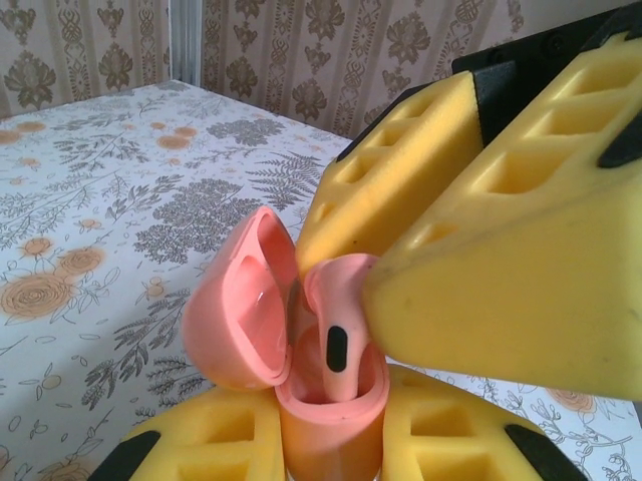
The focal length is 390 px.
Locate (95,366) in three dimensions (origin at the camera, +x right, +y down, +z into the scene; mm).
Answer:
(-141, 77, 239)

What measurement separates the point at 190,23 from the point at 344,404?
79.8cm

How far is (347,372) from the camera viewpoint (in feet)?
0.217

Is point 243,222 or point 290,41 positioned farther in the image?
point 290,41

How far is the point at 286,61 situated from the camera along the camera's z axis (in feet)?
2.239

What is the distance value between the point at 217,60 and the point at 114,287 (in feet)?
1.913

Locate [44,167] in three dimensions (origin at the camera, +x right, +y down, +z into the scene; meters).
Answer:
(-0.289, -0.076, 0.400)

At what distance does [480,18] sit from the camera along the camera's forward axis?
21.26 inches

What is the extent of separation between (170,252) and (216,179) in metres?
0.139

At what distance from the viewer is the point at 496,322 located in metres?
0.052

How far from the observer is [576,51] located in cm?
9.4

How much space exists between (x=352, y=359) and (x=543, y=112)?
5.1 centimetres

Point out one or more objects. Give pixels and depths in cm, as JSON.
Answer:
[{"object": "pink earbud", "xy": [339, 337], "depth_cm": 6.7}, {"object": "charging case", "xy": [331, 426], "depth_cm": 6.2}]

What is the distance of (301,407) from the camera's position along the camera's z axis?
65mm

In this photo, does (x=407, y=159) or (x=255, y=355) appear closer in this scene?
(x=255, y=355)

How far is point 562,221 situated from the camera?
1.78 inches

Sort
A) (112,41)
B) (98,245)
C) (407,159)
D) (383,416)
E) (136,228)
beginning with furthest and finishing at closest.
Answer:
1. (112,41)
2. (136,228)
3. (98,245)
4. (407,159)
5. (383,416)

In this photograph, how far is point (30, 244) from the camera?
310mm
